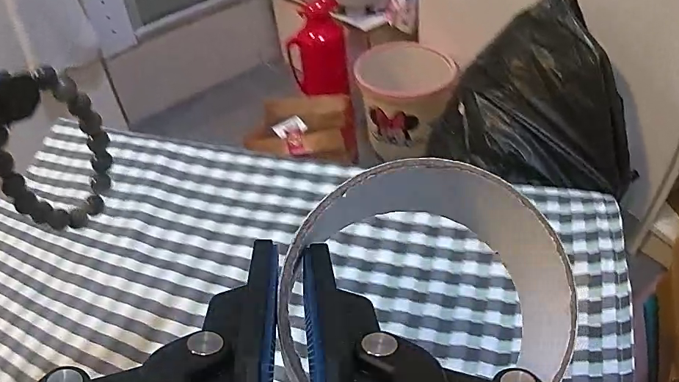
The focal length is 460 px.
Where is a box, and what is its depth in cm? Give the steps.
Location: (327, 117)
Edge pixels: (256, 129), (345, 129)
Apparent size = 345 − 256 = 89 px
Real size ≈ 17.9 cm
Distance from the camera = focal length × real size / apparent size = 460 × 17.9 / 89 = 92.5 cm
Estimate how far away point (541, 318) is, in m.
0.121
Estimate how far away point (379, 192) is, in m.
0.145
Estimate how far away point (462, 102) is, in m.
0.823
